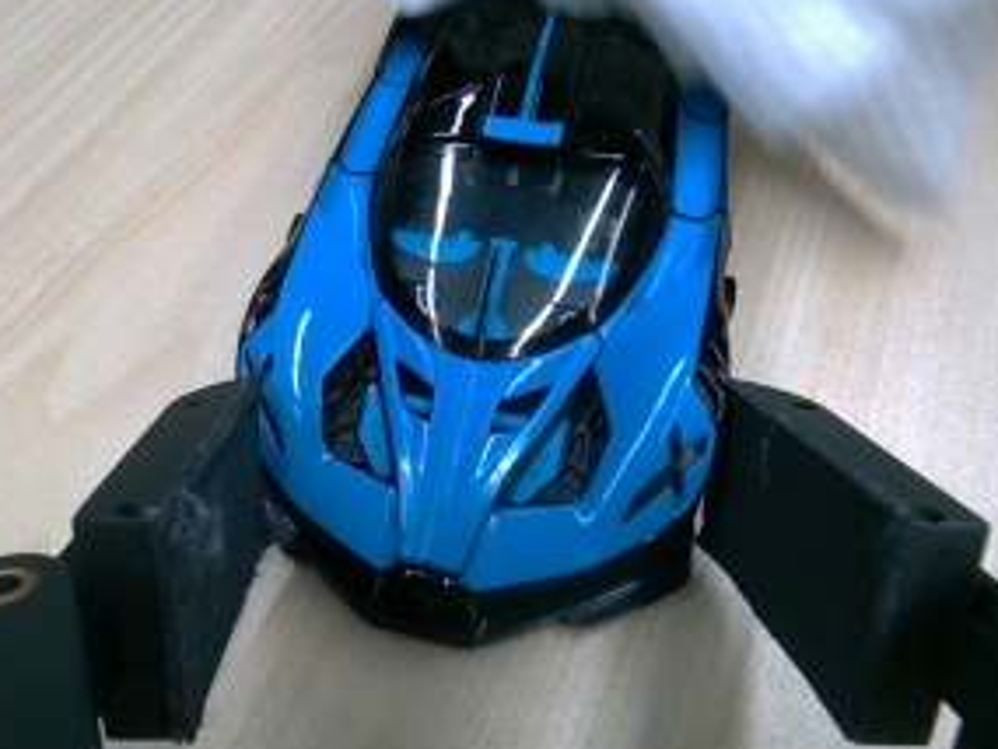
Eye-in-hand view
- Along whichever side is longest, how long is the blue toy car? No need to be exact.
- 3in or so.
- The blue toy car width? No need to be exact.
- Close to 2in.
